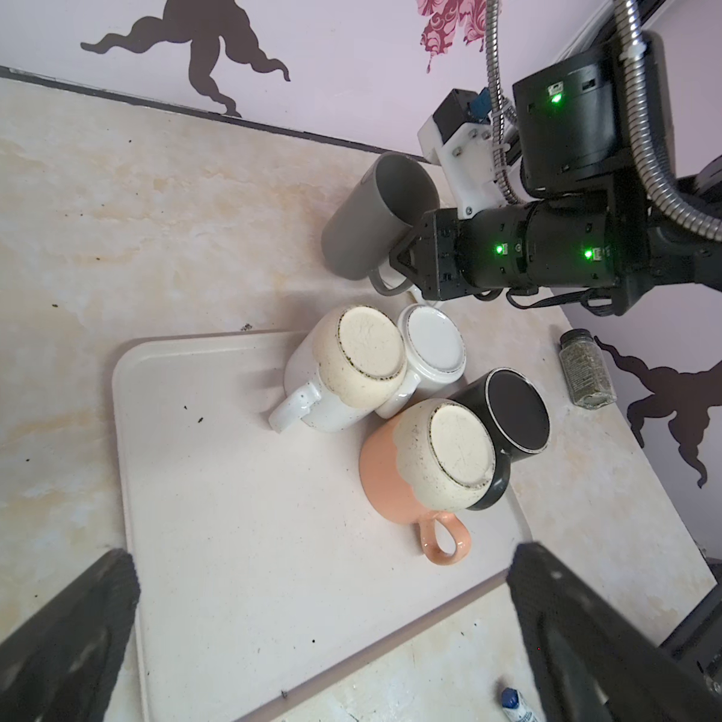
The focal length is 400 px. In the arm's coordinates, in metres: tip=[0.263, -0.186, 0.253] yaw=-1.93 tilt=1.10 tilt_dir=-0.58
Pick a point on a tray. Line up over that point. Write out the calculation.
Tray: pixel (281, 577)
Spot straight below the gripper: (177, 613)
Gap right in the picture ≈ 0.075 m
Gap up in the picture ≈ 0.023 m
Picture right, in the arm's axes = (cos(yaw), sin(yaw)) = (cos(-1.93), sin(-1.93)) = (-0.352, -0.936)
Picture up, in the arm's axes = (-sin(yaw), cos(yaw)) = (0.936, -0.352)
Move = gap right × picture right + gap up × picture up = 0.075 × (-0.352, -0.936) + 0.023 × (0.936, -0.352) = (-0.005, -0.078) m
Goal = tip + move = (0.263, -0.186) + (-0.005, -0.078) = (0.258, -0.264) m
Length of the move = √((-0.005)² + (-0.078)²) = 0.078 m
Lined up before the move (within 0.02 m)? 0.078 ≥ 0.02, so no
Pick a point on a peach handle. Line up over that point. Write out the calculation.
Peach handle: pixel (445, 517)
Spot straight below the gripper: (177, 613)
Gap right in the picture ≈ 0.203 m
Gap up in the picture ≈ 0.066 m
Picture right, in the arm's axes = (cos(yaw), sin(yaw)) = (cos(-1.93), sin(-1.93)) = (-0.352, -0.936)
Picture up, in the arm's axes = (-sin(yaw), cos(yaw)) = (0.936, -0.352)
Move = gap right × picture right + gap up × picture up = 0.203 × (-0.352, -0.936) + 0.066 × (0.936, -0.352) = (-0.010, -0.213) m
Goal = tip + move = (0.263, -0.186) + (-0.010, -0.213) = (0.253, -0.399) m
Length of the move = √((-0.010)² + (-0.213)²) = 0.213 m
Lined up before the move (within 0.02 m)? 0.213 ≥ 0.02, so no
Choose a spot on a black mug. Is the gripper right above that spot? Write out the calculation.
Black mug: pixel (502, 397)
Spot straight below the gripper: (177, 613)
Gap right in the picture ≈ 0.248 m
Gap up in the picture ≈ 0.158 m
Picture right, in the arm's axes = (cos(yaw), sin(yaw)) = (cos(-1.93), sin(-1.93)) = (-0.352, -0.936)
Picture up, in the arm's axes = (-sin(yaw), cos(yaw)) = (0.936, -0.352)
Move = gap right × picture right + gap up × picture up = 0.248 × (-0.352, -0.936) + 0.158 × (0.936, -0.352) = (0.061, -0.288) m
Goal = tip + move = (0.263, -0.186) + (0.061, -0.288) = (0.324, -0.474) m
Length of the move = √(0.061² + (-0.288)²) = 0.294 m
Lined up (within 0.02 m)? 0.294 ≥ 0.02, so no
